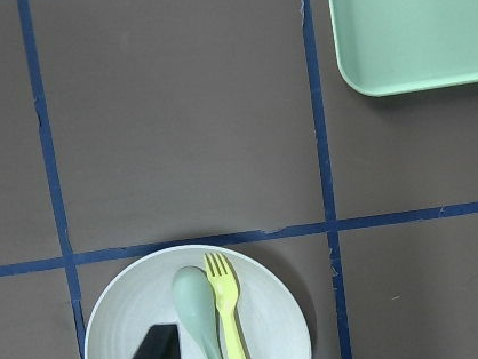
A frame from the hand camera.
[request] fingertips to the fork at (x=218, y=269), forward component along the tool axis only?
[reply] 30.9 centimetres
[request] Could you work out how far sideways the hand has to go to line up with the fork?
[reply] left: 9.2 centimetres
